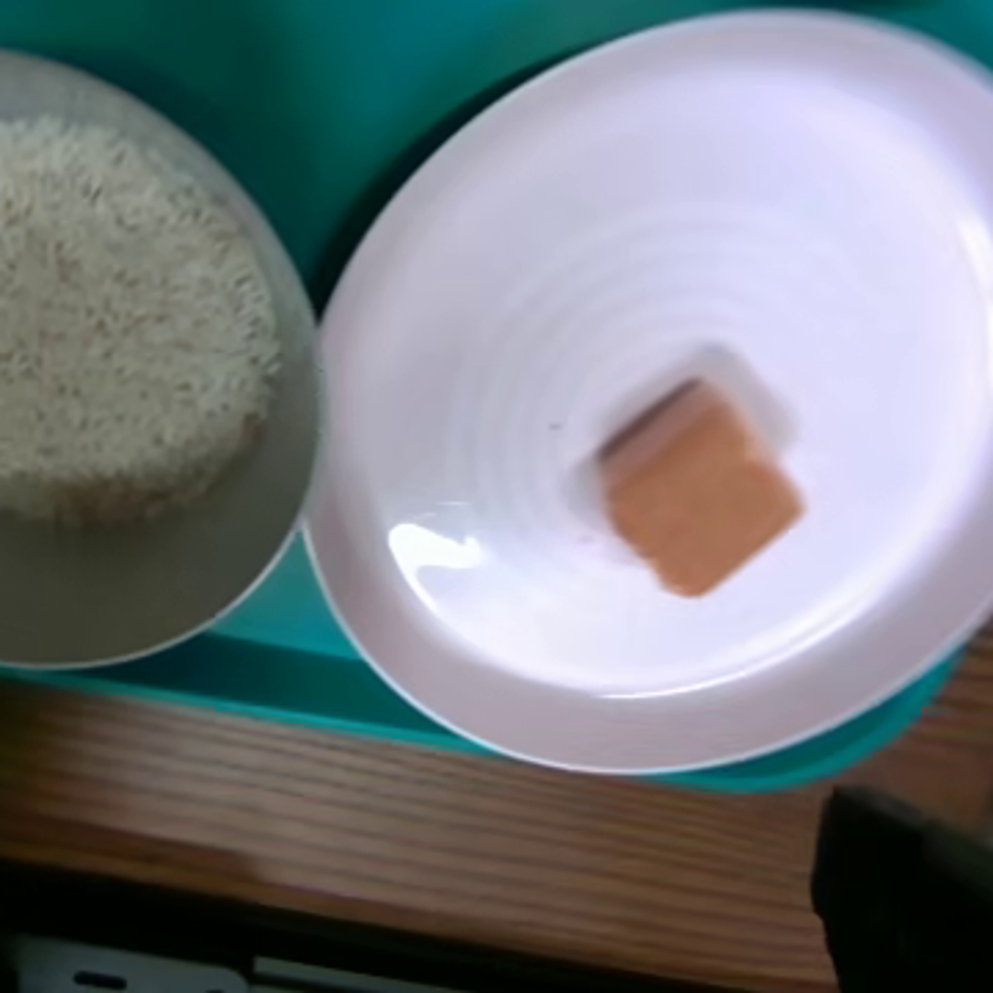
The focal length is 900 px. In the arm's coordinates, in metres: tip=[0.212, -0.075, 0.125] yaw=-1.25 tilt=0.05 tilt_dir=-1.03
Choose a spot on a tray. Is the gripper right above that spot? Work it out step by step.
Tray: pixel (321, 86)
Spot straight below the gripper: (364, 408)
Offset right in the image ≈ -0.009 m
Offset up in the image ≈ 0.068 m
Image right, in the arm's axes = (cos(yaw), sin(yaw)) = (cos(-1.25), sin(-1.25)) = (0.315, -0.949)
Image up, in the arm's axes = (-sin(yaw), cos(yaw)) = (0.949, 0.315)
Move = offset right × image right + offset up × image up = -0.009 × (0.315, -0.949) + 0.068 × (0.949, 0.315) = (0.062, 0.030) m
New position = tip + move = (0.212, -0.075) + (0.062, 0.030) = (0.274, -0.045) m
Length of the move = √(0.062² + 0.030²) = 0.069 m
Lined up (within 0.02 m)? 0.069 ≥ 0.02, so no
